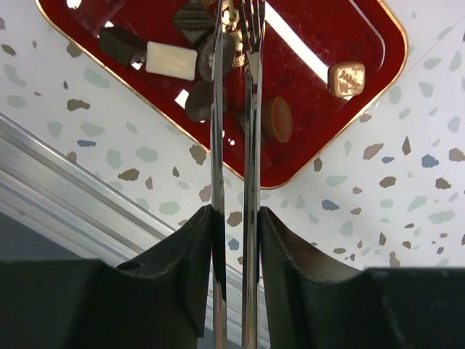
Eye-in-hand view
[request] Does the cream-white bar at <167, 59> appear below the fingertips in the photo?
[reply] No.
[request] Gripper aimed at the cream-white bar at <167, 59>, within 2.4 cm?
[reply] No.
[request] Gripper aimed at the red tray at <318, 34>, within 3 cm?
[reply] No.
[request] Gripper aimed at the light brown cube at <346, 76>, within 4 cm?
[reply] No.
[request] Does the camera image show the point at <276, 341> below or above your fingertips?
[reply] The point at <276, 341> appears below the fingertips in the camera image.
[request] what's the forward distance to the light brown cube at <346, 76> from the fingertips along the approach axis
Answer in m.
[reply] The light brown cube at <346, 76>: 0.126 m.
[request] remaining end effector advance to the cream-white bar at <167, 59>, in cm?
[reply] 11.9 cm.
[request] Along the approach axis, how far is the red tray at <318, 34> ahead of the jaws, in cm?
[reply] Still 14.7 cm.
